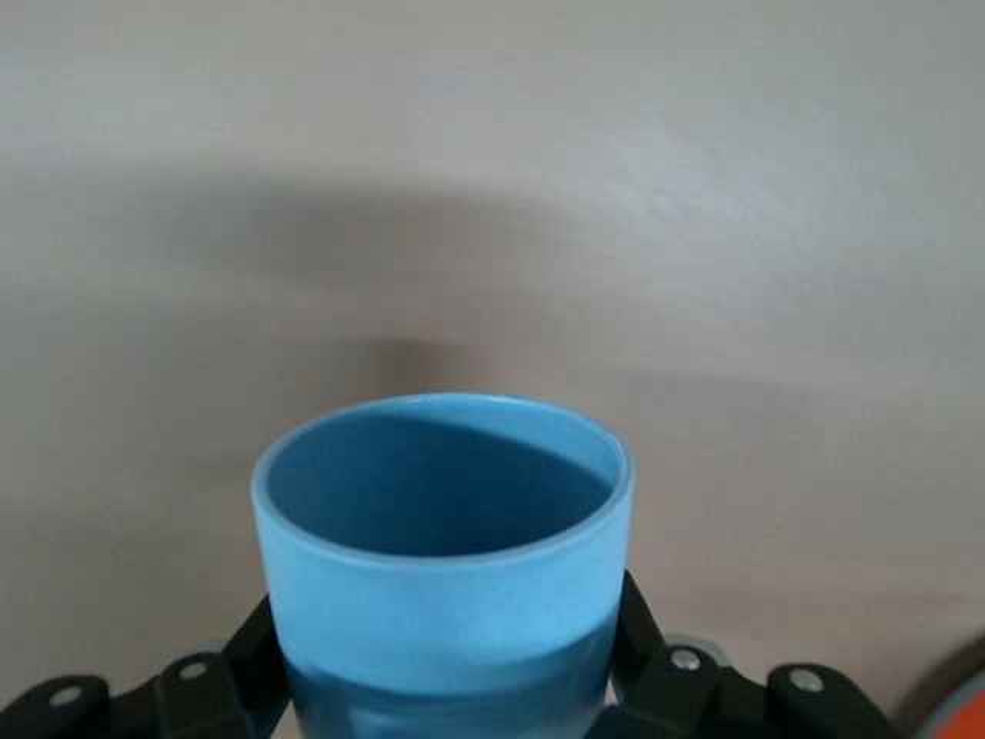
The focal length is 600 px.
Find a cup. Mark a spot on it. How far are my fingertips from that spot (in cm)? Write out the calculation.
Where the fingertips would meet: pixel (457, 588), depth ~ 16.4 cm
Cup: pixel (447, 530), depth ~ 16.4 cm
Forward = object depth - fingertip depth = 16.4 - 16.4 = 0.0 cm
Right of the fingertips ~ -0.3 cm
Down from the fingertips ~ -1.6 cm
Distance = sqrt(forward**2 + right**2 + down**2) = sqrt(0.0**2 + (-0.3)**2 + (-1.6)**2) = 1.6 cm
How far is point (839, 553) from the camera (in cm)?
25.0
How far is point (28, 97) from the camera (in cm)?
21.5
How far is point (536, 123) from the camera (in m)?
0.211
